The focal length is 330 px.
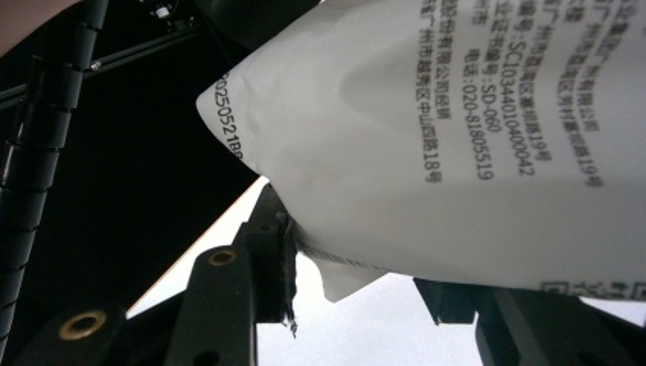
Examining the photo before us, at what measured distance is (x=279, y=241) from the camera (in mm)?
80

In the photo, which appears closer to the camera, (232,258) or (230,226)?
(232,258)

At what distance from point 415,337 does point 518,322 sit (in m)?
0.165

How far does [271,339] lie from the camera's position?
255 millimetres

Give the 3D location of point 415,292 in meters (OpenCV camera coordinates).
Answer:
(0.066, 0.077, 0.235)

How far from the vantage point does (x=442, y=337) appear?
198 mm

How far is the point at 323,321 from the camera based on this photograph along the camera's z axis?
24.8 centimetres

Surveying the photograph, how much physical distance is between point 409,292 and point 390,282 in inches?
0.70

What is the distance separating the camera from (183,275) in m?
0.404

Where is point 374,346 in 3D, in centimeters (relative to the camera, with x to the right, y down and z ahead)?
(3.4, 10.5, 21.3)

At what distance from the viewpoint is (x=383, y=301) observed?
0.240 m

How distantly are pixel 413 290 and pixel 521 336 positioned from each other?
18.9 cm

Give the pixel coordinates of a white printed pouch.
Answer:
[471, 130]

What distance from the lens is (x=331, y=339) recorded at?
231mm

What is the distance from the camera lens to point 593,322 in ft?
0.186

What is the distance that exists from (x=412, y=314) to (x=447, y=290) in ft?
0.522

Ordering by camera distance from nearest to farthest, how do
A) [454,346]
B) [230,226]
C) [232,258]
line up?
[232,258] < [454,346] < [230,226]

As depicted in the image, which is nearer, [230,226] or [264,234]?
[264,234]
